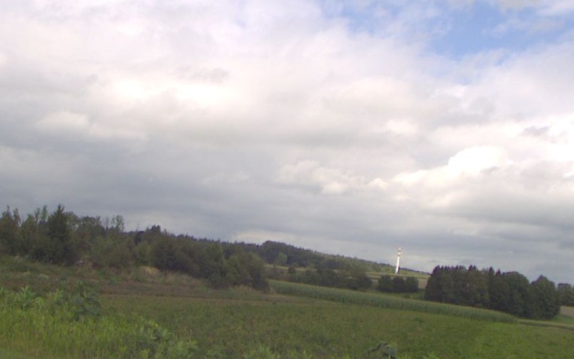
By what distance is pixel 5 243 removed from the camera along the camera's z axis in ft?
210

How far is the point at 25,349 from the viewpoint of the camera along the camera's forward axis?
11370 millimetres

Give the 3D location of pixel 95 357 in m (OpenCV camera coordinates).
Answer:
(-3.05, 2.72, 11.20)

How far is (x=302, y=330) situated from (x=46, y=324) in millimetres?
19816

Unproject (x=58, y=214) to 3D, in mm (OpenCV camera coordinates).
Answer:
(-23280, 3371, 72884)

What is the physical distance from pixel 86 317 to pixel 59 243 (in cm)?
5994

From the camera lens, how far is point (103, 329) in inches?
528

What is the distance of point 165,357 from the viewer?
11495 millimetres

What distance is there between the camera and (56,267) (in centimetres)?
6943

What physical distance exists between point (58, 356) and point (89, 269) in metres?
66.6

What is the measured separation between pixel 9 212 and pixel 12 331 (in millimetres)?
56850

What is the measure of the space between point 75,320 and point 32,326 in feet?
3.30

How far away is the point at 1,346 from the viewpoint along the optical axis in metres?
11.6

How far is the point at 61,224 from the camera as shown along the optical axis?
72482mm

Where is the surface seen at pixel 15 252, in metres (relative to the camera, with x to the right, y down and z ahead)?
(-24.96, 6.29, 65.04)

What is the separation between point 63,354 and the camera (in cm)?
1150

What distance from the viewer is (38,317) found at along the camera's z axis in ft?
44.9

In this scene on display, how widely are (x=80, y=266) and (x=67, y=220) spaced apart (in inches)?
227
